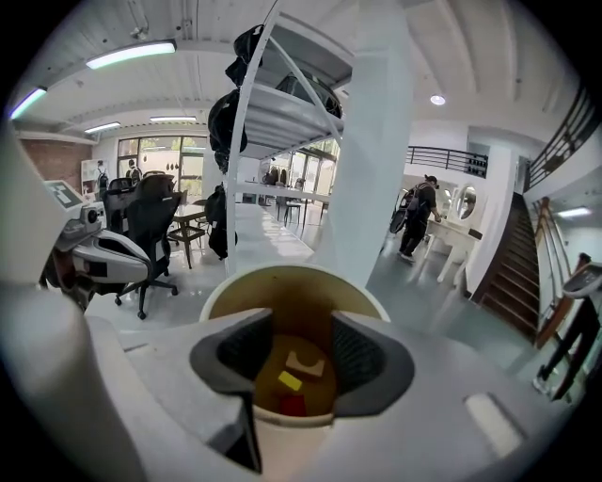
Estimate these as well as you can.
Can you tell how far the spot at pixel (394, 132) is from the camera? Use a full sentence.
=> The estimated depth of the spot at pixel (394, 132) from the camera is 43 cm.
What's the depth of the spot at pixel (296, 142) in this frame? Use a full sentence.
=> The spot at pixel (296, 142) lies at roughly 107 cm from the camera.
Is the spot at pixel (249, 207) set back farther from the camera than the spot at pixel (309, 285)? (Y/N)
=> Y
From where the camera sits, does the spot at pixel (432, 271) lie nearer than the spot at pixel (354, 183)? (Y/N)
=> N
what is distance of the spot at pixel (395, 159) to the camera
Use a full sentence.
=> The depth of the spot at pixel (395, 159) is 49 cm.
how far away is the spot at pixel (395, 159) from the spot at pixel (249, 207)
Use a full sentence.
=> The spot at pixel (395, 159) lies at a distance from the spot at pixel (249, 207) of about 210 cm.
